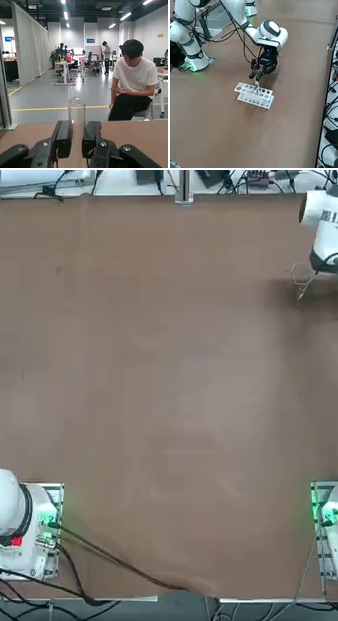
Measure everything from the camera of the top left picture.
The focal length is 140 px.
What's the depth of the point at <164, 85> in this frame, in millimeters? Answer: ~2267mm
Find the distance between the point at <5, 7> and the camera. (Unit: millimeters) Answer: ~6292mm
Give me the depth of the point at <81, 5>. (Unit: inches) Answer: ~246.9in
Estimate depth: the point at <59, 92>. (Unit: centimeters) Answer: ~373.6cm
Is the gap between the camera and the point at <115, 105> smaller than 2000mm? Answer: yep
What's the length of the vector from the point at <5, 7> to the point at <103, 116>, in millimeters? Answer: ~6905mm
